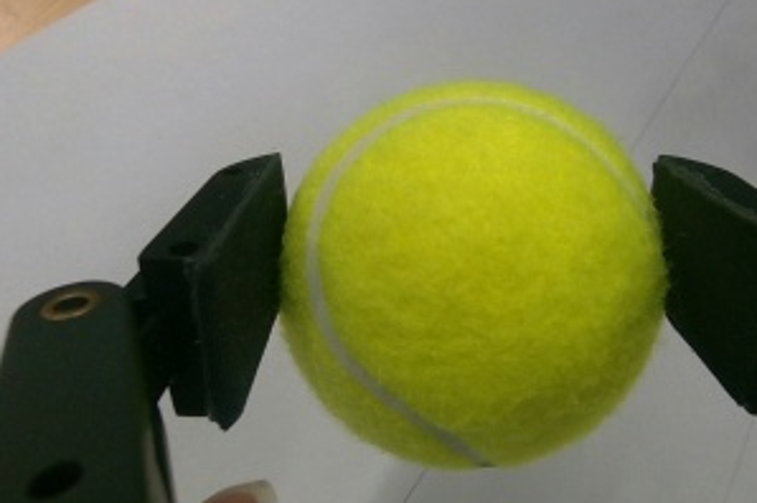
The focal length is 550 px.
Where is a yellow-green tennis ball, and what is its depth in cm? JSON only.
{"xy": [473, 280], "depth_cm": 8.5}
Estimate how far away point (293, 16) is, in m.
0.32
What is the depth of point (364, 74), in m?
0.30
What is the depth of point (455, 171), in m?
0.09
